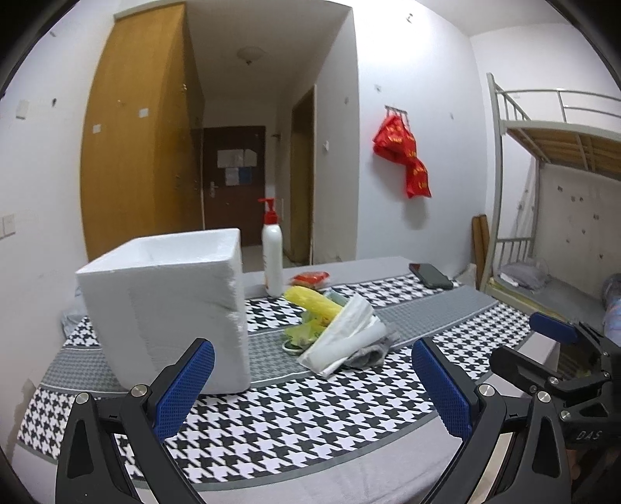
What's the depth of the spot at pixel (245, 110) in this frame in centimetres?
318.5
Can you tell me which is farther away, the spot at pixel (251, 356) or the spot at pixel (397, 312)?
spot at pixel (397, 312)
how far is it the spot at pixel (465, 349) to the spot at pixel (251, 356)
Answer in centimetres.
32.5
